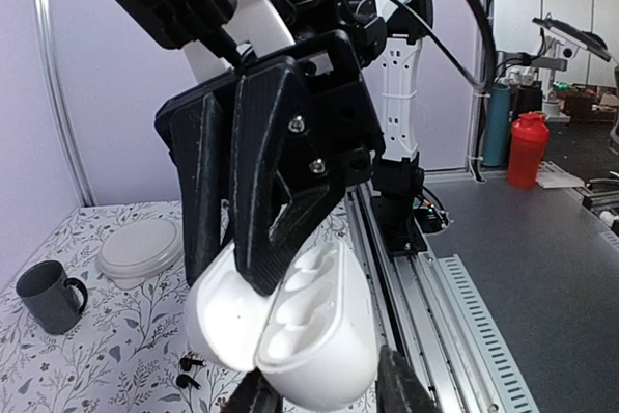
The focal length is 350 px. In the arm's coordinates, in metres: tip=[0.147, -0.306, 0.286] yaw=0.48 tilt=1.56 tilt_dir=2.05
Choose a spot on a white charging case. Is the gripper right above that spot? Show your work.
White charging case: pixel (307, 335)
Spot straight below the gripper: (329, 365)
Offset right in the picture ≈ -0.003 m
Offset up in the picture ≈ -0.008 m (measured parallel to the ground, though from here the point appears above the landing spot)
Picture right, in the arm's axes = (cos(yaw), sin(yaw)) = (cos(0.48), sin(0.48)) = (0.887, 0.462)
Picture up, in the arm's axes = (-sin(yaw), cos(yaw)) = (-0.462, 0.887)
Move = offset right · picture right + offset up · picture up = -0.003 · (0.887, 0.462) + (-0.008) · (-0.462, 0.887) = (0.001, -0.008) m
Target = tip + move = (0.147, -0.306) + (0.001, -0.008) = (0.148, -0.314) m
Distance to move = √(0.001² + (-0.008)²) = 0.008 m
Lined up (within 0.02 m)? 0.008 < 0.02, so yes
